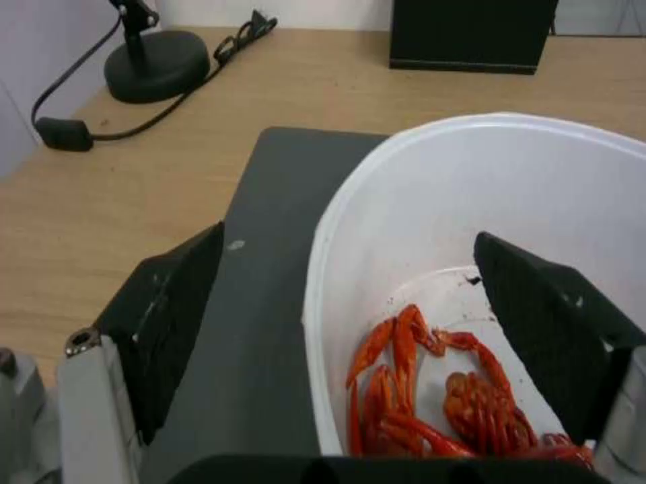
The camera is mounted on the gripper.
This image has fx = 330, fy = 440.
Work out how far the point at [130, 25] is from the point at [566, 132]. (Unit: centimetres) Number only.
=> 52.3
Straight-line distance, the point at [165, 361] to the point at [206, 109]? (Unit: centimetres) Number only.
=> 39.7
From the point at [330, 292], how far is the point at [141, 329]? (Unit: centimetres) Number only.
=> 9.8
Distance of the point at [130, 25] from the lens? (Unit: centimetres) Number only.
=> 45.5
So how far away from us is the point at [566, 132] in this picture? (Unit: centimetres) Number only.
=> 20.3
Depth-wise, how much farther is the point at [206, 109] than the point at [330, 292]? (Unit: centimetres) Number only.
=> 27.1
